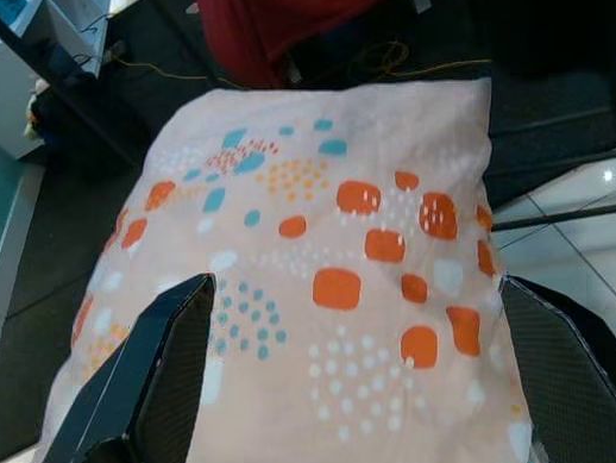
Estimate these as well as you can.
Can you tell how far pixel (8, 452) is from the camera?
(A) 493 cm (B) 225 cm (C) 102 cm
C
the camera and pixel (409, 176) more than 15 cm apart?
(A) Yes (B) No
A
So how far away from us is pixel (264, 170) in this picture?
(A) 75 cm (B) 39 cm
B
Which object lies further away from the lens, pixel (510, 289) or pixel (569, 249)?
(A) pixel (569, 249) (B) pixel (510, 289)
A
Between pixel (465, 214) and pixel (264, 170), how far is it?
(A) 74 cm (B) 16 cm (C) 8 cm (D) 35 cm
B
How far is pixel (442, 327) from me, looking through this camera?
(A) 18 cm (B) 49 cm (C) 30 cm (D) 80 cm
C
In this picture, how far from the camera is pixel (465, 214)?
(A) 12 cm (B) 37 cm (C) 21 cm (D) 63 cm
B
